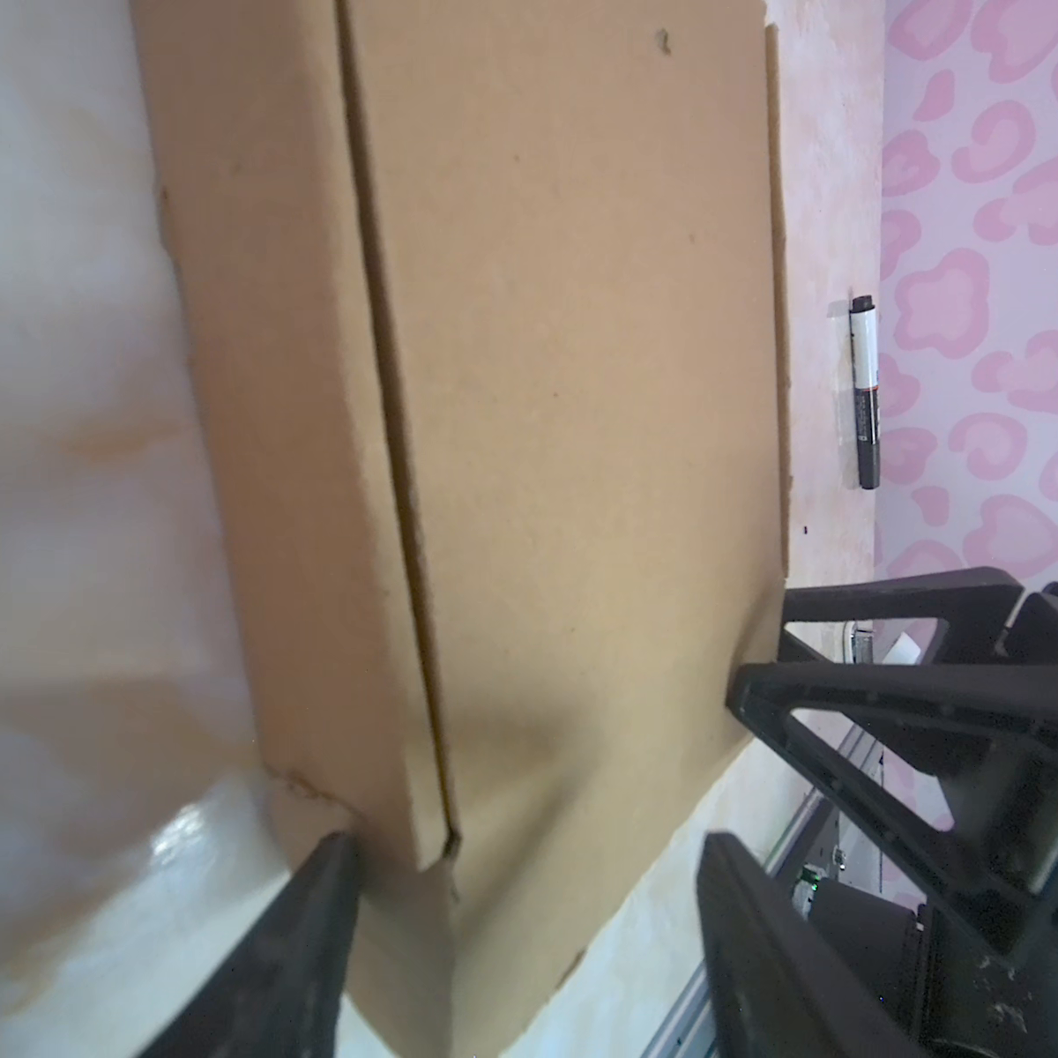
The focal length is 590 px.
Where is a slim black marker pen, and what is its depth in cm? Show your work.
Position in the image: (862, 314)
Opposite edges: (861, 295), (869, 489)
Apparent size = √((869 − 861)² + (489 − 295)²) = 194 px
Real size ≈ 14.6 cm
Distance = focal length × real size ÷ apparent size = 590 × 14.6 ÷ 194 = 44.4 cm
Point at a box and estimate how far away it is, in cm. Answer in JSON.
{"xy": [469, 192], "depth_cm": 8.3}
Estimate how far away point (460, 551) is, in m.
0.085
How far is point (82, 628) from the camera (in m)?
0.093
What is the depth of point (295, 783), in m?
0.106
